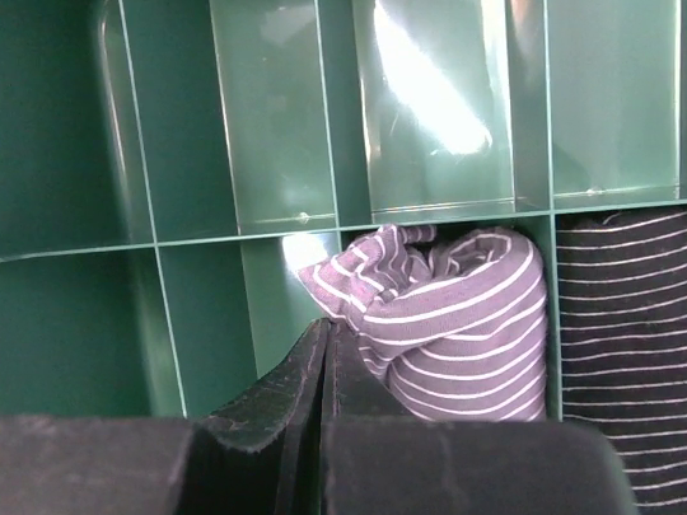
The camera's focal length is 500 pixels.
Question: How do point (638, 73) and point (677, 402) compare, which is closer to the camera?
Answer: point (677, 402)

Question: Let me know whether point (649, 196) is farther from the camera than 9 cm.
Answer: yes

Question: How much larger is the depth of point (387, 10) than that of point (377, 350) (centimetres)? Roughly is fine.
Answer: 7

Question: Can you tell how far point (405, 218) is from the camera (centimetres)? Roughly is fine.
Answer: 20

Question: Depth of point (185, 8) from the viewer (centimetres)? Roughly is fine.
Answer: 19

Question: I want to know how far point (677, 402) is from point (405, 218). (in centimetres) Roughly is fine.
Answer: 11

